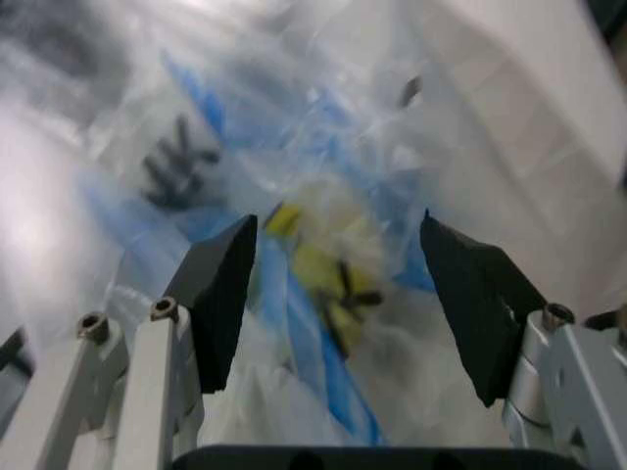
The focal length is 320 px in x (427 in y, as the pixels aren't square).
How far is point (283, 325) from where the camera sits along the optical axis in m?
0.20

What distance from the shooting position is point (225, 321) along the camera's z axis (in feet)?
0.33

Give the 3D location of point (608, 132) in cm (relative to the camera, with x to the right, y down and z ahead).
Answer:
(39.2, -10.4, 41.7)

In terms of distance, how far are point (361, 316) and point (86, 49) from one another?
0.636 feet

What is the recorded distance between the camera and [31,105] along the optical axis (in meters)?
0.15

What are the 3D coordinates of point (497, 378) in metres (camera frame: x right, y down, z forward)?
(0.053, 0.030, 0.090)

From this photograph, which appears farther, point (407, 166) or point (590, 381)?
point (407, 166)

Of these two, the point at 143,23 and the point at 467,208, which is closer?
the point at 143,23

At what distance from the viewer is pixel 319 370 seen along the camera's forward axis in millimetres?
201

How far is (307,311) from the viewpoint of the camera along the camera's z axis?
7.98 inches

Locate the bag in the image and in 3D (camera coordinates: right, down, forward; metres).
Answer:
(323,264), at (0.007, 0.014, 0.209)

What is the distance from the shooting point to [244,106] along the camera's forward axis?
197mm

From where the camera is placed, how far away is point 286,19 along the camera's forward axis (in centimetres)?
21.0

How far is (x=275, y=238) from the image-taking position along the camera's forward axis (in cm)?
19.9

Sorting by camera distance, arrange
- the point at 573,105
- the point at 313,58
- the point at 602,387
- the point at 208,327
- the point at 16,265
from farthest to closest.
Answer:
the point at 573,105
the point at 313,58
the point at 16,265
the point at 208,327
the point at 602,387

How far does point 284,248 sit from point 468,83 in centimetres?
24.5

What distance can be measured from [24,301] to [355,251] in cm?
17.9

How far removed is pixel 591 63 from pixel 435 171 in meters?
0.34
